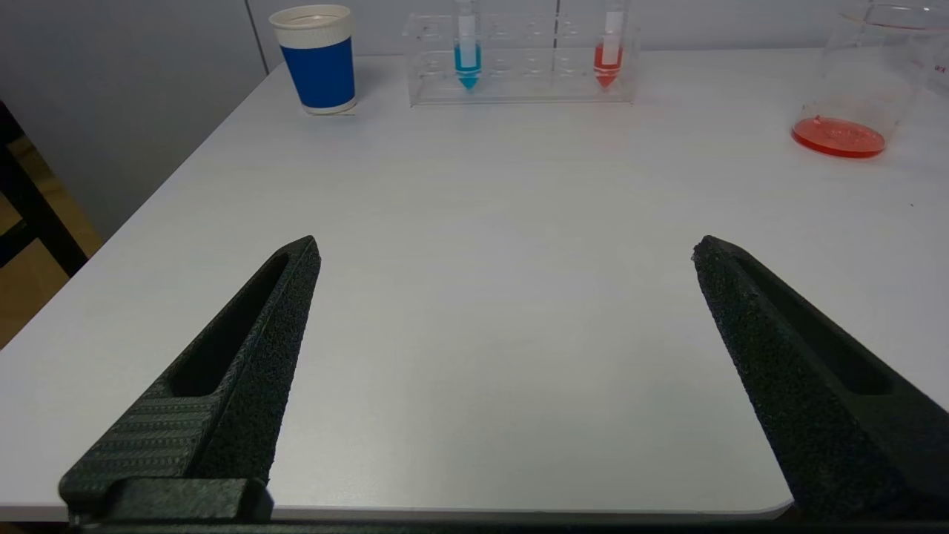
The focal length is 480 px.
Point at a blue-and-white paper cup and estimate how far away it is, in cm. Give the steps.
Pixel: (311, 27)
Endpoints: (286, 61), (352, 58)
Size in pixels = sqrt((352 - 286)**2 + (61 - 58)**2) = 66 px
True size ~ 6.5 cm
Distance = focal length * true size / size in pixels = 480 * 6.5 / 66 = 47.3 cm
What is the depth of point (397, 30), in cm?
64.1
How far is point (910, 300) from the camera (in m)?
0.283
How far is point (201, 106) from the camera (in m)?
0.726
